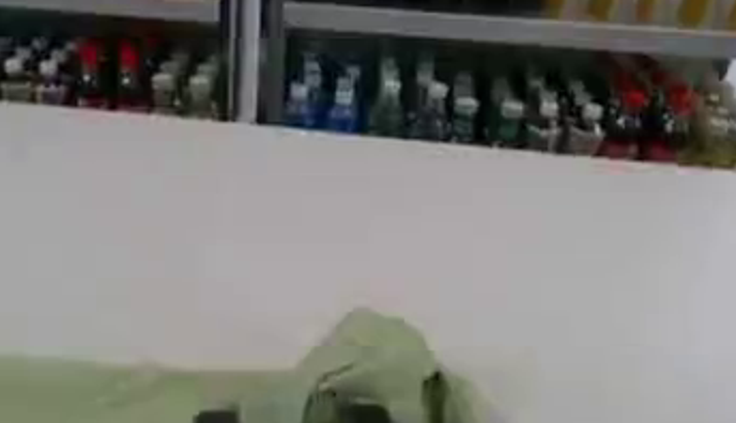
Quick one: depth of the spot at pixel (174, 86)? No need to be exact. Say it as you would aloud.
Answer:
one hundred thirty centimetres
Quick one: depth of the spot at pixel (84, 293)? No need to be exact. Say it as you would aloud.
Answer:
thirty-six centimetres
Quick one: depth of the spot at pixel (388, 159)? No need to be exact. Say it as you would aloud.
Answer:
fifty-five centimetres
